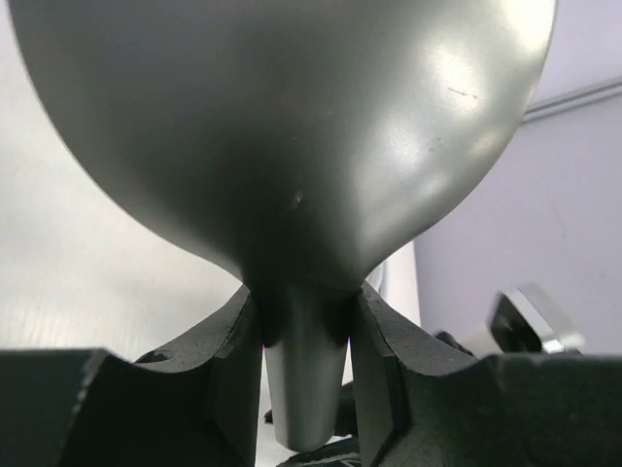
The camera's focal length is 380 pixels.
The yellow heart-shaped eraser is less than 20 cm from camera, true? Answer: There isn't a yellow heart-shaped eraser in this view.
